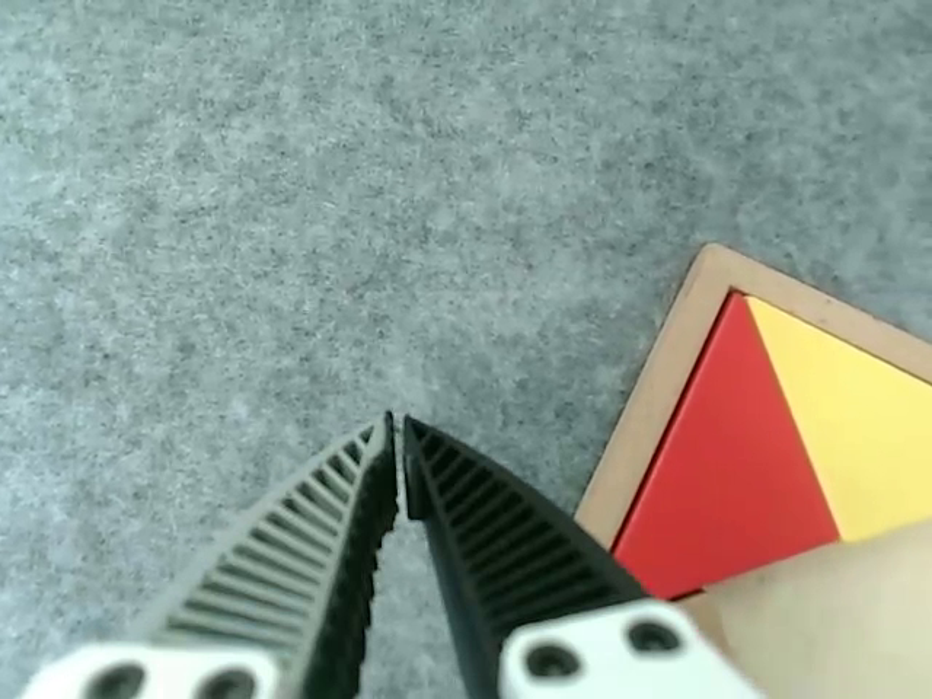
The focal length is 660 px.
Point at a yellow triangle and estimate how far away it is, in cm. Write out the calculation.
Location: (862, 414)
Endpoints: (796, 425), (914, 378)
Apparent size = sqrt((914 - 796)**2 + (425 - 378)**2) = 127 px
True size ~ 3.5 cm
Distance = focal length * true size / apparent size = 660 * 3.5 / 127 = 18.2 cm
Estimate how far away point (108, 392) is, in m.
0.18
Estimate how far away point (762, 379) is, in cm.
17.4
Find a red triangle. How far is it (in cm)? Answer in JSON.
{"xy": [730, 503], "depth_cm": 16.8}
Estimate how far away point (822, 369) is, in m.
0.17
